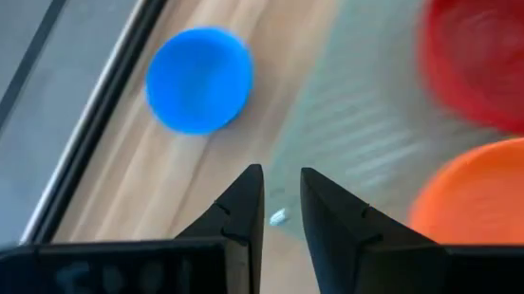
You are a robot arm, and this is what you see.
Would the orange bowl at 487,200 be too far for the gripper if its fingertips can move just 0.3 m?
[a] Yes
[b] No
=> b
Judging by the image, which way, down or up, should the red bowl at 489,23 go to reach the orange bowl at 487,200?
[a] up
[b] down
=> b
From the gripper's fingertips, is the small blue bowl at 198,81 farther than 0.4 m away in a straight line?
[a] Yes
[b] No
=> b
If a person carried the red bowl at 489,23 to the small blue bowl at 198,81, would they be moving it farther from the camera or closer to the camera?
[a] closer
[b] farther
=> b
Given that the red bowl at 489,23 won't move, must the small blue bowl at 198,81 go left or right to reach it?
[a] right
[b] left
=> a
